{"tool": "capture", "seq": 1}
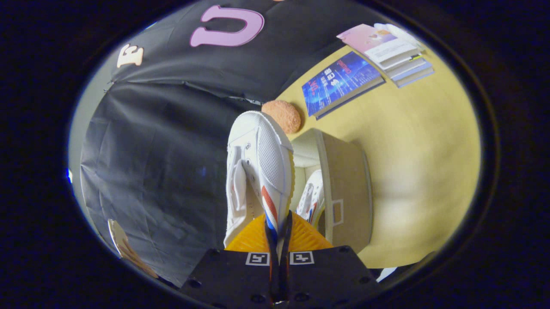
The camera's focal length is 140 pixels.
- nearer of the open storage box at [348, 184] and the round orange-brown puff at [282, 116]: the open storage box
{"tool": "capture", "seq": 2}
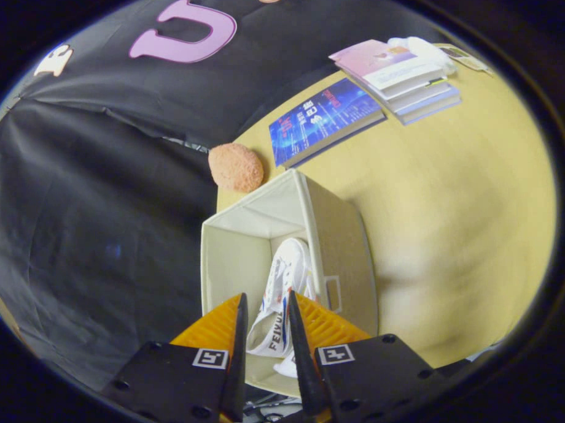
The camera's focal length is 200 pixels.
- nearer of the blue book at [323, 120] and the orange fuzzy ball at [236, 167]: the blue book
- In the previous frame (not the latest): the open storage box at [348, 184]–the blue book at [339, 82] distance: 33 centimeters
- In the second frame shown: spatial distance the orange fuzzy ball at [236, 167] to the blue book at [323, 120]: 24 centimeters
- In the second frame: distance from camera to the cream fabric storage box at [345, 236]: 23 centimeters
